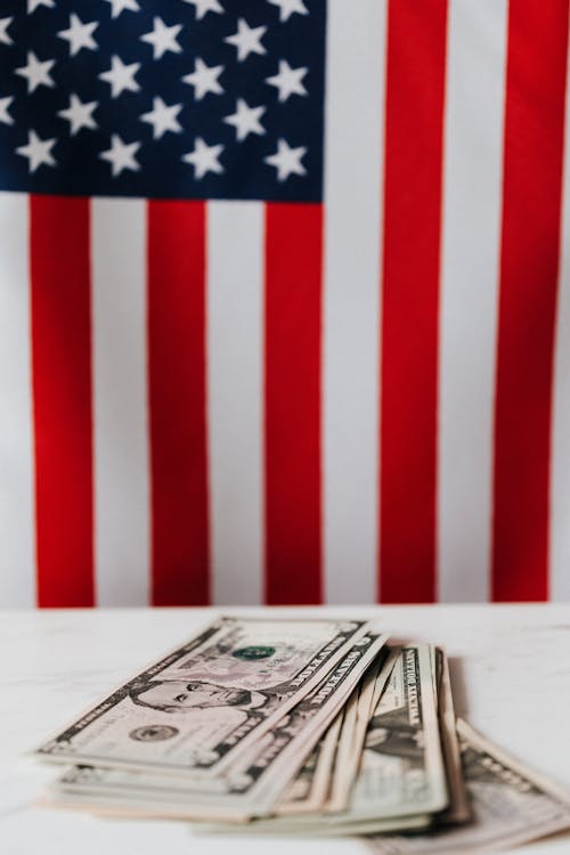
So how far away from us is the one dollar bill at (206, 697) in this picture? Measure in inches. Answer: 21.5
